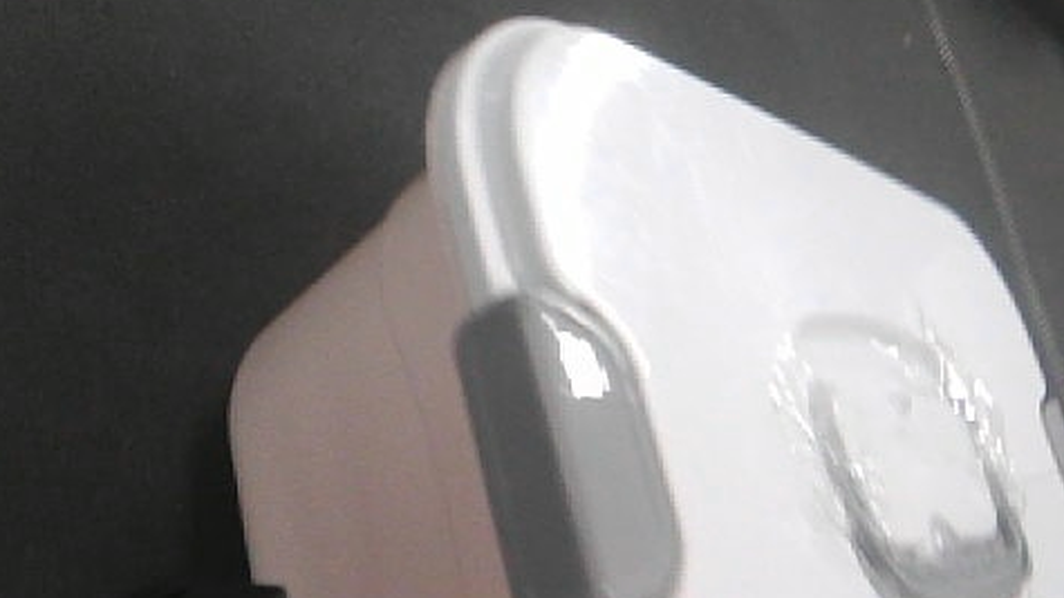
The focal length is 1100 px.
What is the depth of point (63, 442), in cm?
29.6
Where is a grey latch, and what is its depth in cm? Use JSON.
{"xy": [583, 509], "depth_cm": 20.6}
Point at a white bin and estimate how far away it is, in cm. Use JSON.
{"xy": [787, 536], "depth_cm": 24.8}
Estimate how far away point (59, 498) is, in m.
0.291
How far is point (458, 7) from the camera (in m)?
0.512
